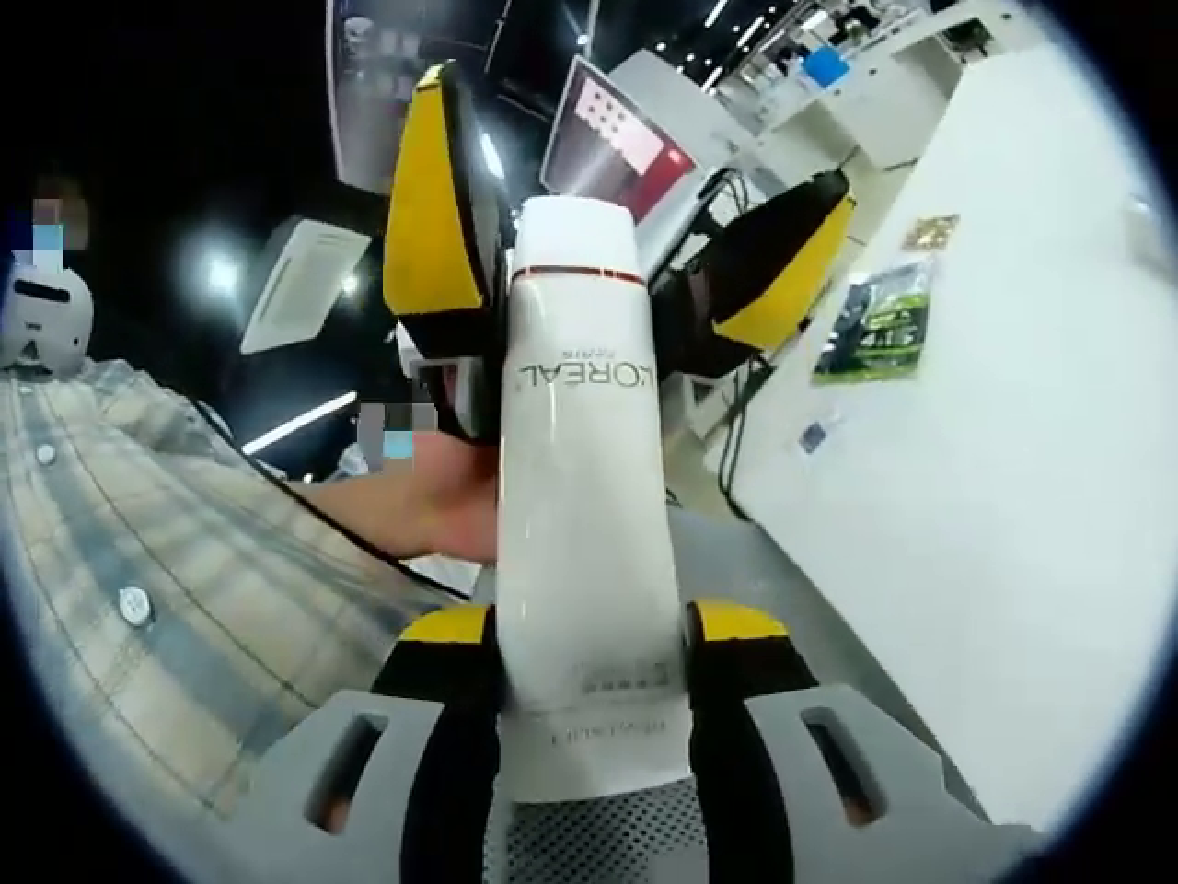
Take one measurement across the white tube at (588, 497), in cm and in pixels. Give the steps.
Actual span ≈ 4.1 cm
Edges: (501, 500), (663, 496)
Span in the image = √((663 - 501)² + (500 - 496)²) = 162 px
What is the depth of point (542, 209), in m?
0.108
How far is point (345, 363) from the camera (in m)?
3.600
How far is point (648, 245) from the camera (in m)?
0.427
